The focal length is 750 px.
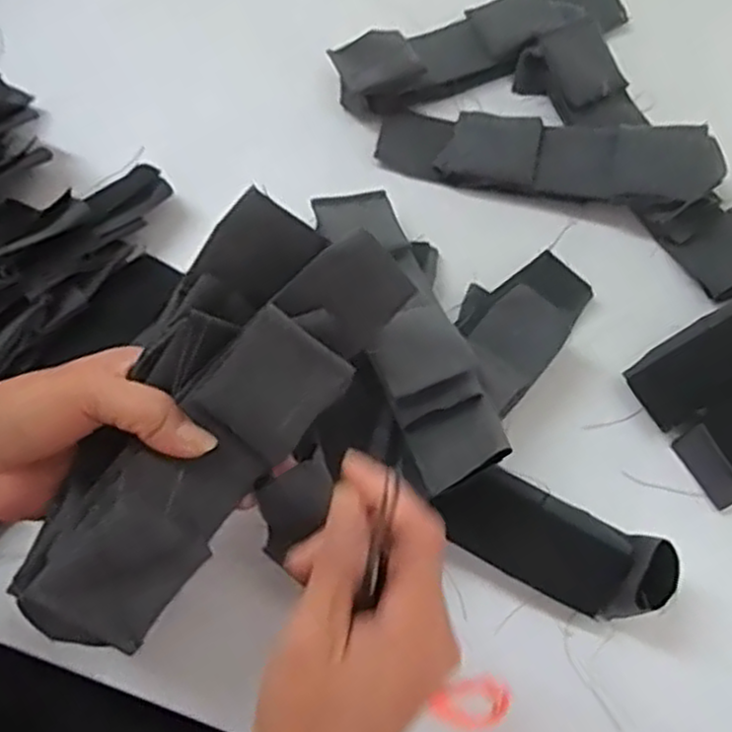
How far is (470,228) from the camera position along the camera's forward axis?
1.516 ft

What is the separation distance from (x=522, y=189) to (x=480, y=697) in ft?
0.968

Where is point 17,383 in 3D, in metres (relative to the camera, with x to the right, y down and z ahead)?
(-0.132, 0.008, 0.305)

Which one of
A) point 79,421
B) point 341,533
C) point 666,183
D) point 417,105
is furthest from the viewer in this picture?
point 417,105

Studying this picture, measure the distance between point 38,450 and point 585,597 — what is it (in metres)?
0.258

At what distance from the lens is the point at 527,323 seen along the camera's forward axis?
396 millimetres

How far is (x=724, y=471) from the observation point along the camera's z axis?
387 mm

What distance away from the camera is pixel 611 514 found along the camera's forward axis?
0.390m

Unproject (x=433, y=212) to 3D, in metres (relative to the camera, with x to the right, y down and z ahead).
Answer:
(0.045, -0.095, 0.476)

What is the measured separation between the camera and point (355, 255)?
32.2 centimetres

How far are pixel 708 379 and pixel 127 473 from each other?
0.981ft

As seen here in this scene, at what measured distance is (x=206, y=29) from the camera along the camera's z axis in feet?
1.825

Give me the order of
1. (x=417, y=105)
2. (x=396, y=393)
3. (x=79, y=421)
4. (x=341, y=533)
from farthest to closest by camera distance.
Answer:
(x=417, y=105), (x=396, y=393), (x=79, y=421), (x=341, y=533)

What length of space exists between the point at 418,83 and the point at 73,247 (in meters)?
0.226

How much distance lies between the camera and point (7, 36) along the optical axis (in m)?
0.538

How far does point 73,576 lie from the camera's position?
0.948 feet

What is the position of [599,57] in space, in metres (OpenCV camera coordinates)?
(0.146, -0.190, 0.466)

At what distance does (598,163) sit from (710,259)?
8.9 cm

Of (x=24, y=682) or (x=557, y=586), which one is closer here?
(x=557, y=586)

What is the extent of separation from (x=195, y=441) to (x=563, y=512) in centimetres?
18.2

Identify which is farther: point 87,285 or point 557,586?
point 87,285

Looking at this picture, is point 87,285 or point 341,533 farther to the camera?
point 87,285

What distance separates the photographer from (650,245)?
1.434 ft
